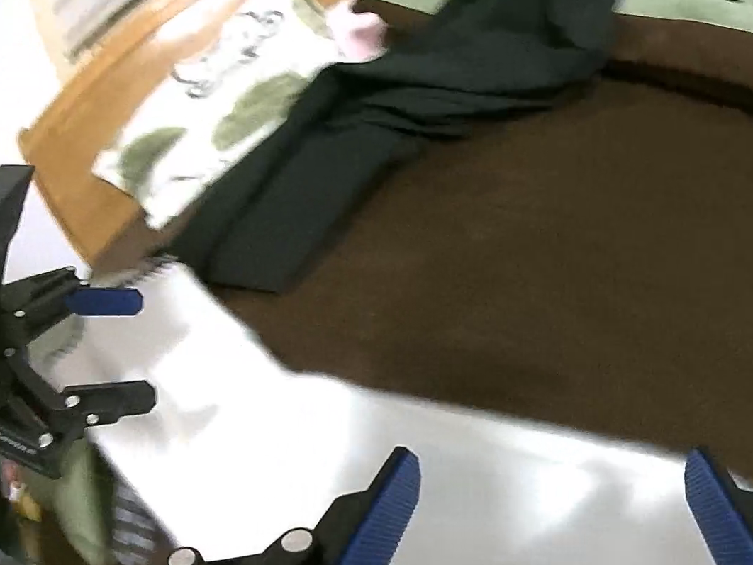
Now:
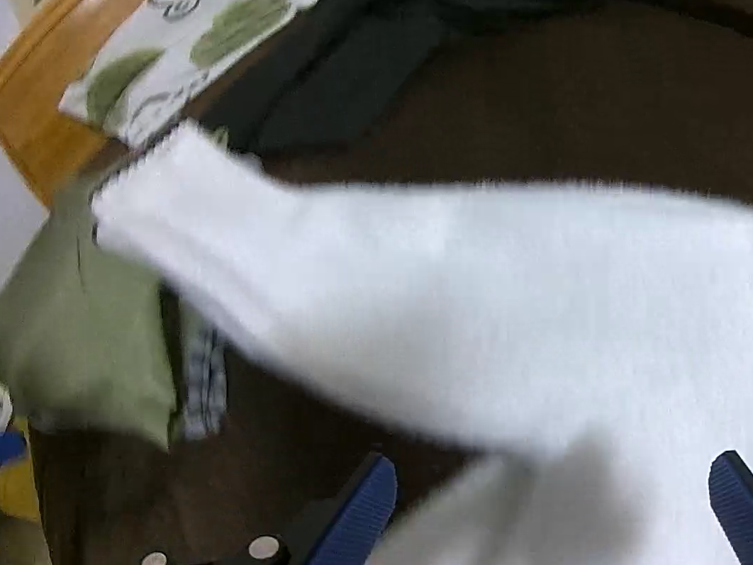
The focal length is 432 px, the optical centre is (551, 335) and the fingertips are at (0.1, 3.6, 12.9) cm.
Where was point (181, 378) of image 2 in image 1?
[113, 521]
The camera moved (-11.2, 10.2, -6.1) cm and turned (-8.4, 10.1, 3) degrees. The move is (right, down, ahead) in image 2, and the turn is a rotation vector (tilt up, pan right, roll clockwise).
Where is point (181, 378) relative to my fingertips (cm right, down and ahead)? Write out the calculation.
In image 1: (113, 521)
Lens distortion: too large to triangulate
Estimated depth ≈ 19.3 cm
Right of the camera ≈ -22.7 cm
Down from the camera ≈ 2.6 cm
From the fingertips = (right, down, depth) - fingertips = (-22.7, 2.6, 19.3) - (0.1, 3.6, 12.9) = (-22.8, -1.0, 6.4) cm
Is that point where the fingertips would close? no
